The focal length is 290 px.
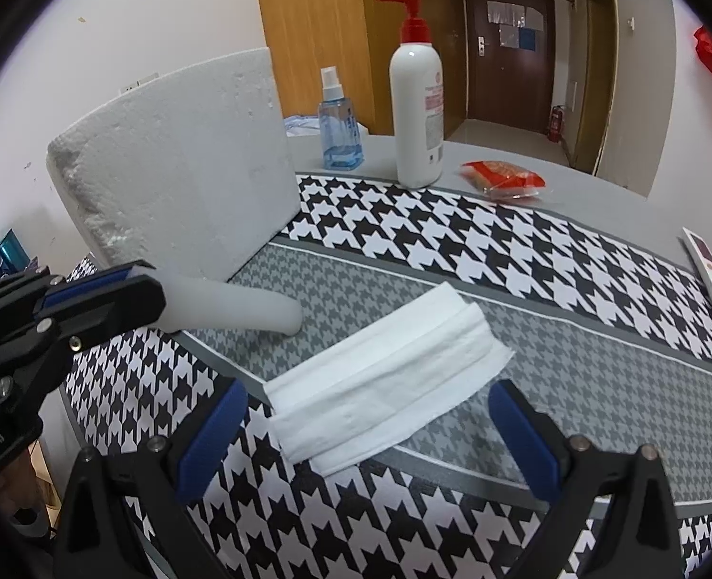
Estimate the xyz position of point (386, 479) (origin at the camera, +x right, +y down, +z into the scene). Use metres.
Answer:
(0.013, 0.084, 0.109)

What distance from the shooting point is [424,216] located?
241mm

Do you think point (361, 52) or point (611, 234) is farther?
point (361, 52)

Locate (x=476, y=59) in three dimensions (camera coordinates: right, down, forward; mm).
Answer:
(1357, -2679, 2380)

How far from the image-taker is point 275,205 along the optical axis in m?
0.236

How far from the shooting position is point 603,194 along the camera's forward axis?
0.250 meters

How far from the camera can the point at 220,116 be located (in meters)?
0.156

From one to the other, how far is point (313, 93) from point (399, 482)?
159.2 cm

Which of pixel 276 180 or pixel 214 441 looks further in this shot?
pixel 276 180

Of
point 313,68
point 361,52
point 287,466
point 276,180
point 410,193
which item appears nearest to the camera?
point 287,466

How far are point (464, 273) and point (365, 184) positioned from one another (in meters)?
0.161

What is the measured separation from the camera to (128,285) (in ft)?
0.251

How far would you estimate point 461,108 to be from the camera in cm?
267.2

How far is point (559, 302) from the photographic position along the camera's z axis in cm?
15.9

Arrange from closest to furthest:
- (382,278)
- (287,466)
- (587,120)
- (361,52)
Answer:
(287,466)
(382,278)
(361,52)
(587,120)

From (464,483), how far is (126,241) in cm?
21.5

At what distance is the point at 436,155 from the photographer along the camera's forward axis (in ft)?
0.859

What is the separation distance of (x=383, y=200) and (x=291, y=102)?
1476 millimetres

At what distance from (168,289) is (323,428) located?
0.290 ft

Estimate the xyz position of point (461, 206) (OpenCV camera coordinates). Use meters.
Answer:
(0.094, -0.076, 0.246)

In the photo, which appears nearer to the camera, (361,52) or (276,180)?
(276,180)

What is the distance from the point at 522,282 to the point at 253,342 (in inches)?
7.11

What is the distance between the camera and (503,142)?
7.772ft
